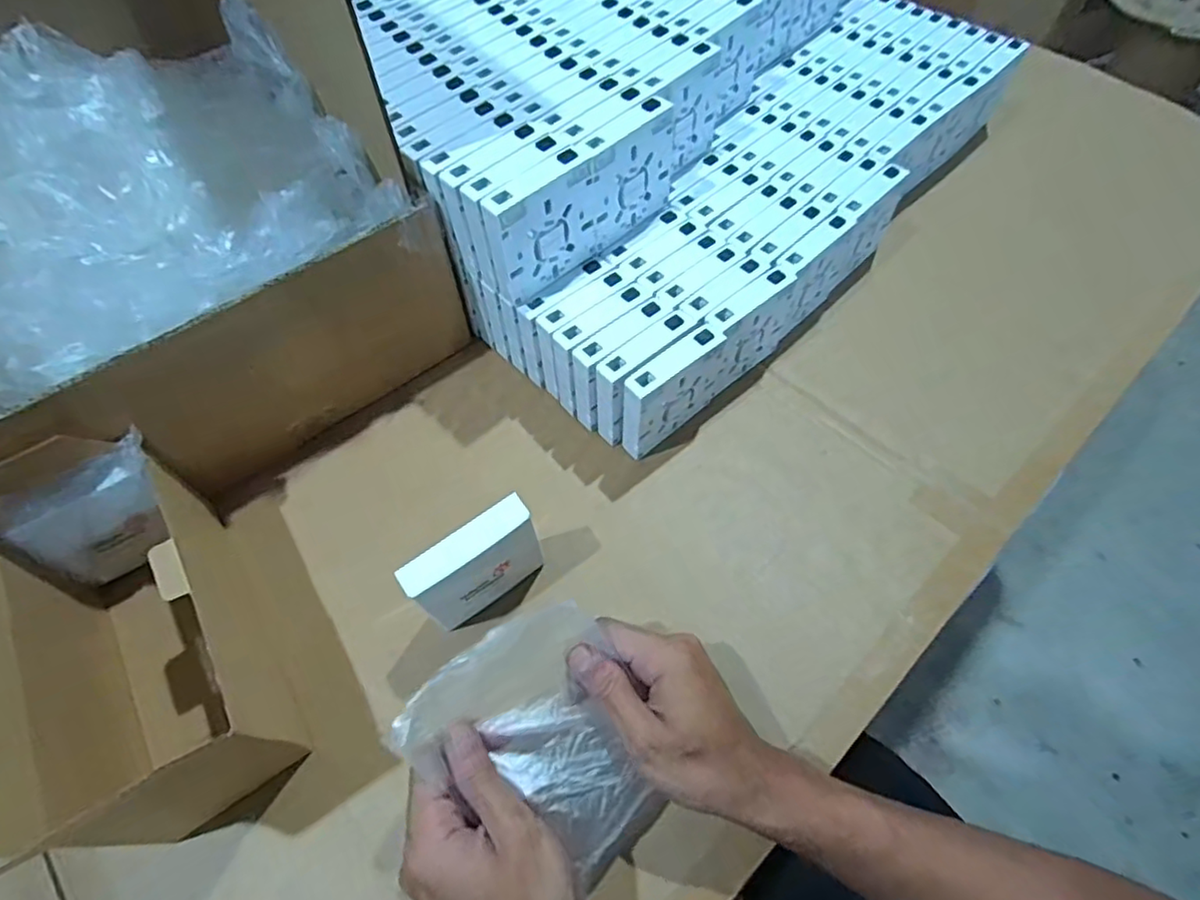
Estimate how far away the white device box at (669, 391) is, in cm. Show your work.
Opposite edges: (622, 432), (728, 346)
Actual span ≈ 10.7 cm
Span in pixels = √((728 − 622)² + (432 − 346)²) = 136 px
Focal length ≈ 620 px
Depth = focal length × actual span / span in pixels = 620 × 10.7 / 136 = 48.8 cm
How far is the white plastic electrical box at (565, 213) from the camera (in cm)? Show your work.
Opposite edges: (490, 255), (673, 132)
Actual span ≈ 16.7 cm
Span in pixels = √((673 − 490)² + (255 − 132)²) = 220 px
Depth = focal length × actual span / span in pixels = 620 × 16.7 / 220 = 47.1 cm
